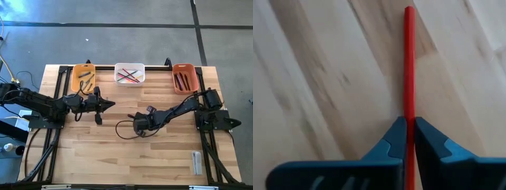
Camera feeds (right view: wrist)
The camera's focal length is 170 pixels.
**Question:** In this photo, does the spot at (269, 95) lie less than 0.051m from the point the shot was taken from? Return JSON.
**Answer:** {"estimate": false}

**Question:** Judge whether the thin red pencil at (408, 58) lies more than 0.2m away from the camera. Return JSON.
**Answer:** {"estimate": false}

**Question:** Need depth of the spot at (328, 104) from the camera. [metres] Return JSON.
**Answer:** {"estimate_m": 0.100}

